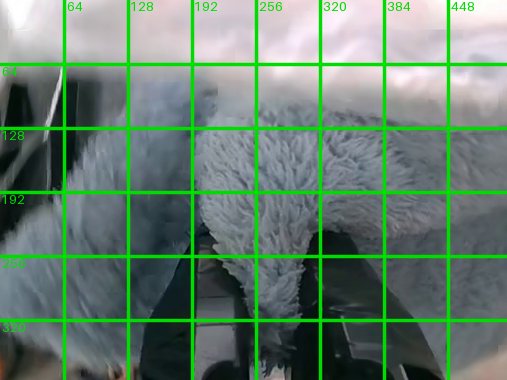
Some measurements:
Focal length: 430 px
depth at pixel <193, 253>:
6.7 cm
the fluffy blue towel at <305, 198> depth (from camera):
6.9 cm
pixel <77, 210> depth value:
7.5 cm
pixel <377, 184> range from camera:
7.3 cm
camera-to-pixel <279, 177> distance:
6.7 cm
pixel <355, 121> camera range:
7.2 cm
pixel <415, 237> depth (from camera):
8.7 cm
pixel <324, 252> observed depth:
6.8 cm
